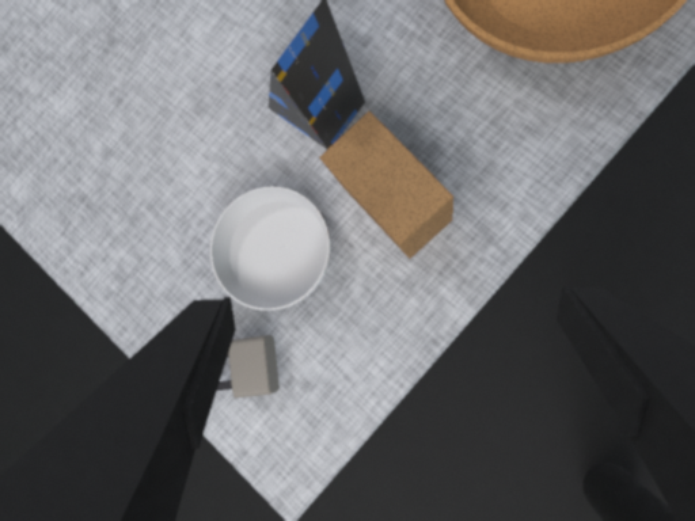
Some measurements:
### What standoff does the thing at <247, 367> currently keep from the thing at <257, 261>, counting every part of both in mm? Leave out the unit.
18

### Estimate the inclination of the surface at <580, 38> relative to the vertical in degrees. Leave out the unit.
58

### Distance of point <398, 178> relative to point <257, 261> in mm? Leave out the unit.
138

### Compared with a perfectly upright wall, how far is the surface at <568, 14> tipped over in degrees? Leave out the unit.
90

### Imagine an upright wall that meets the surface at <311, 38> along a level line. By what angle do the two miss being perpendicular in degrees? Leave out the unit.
90

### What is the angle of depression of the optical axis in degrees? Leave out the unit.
78

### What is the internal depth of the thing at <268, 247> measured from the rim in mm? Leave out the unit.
21

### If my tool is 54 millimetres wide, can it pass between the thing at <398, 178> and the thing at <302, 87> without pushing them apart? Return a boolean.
false

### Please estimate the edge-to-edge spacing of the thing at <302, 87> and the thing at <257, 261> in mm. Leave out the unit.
40

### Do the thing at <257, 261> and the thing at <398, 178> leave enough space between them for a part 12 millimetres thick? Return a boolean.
true

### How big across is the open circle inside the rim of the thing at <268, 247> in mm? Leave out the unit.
83

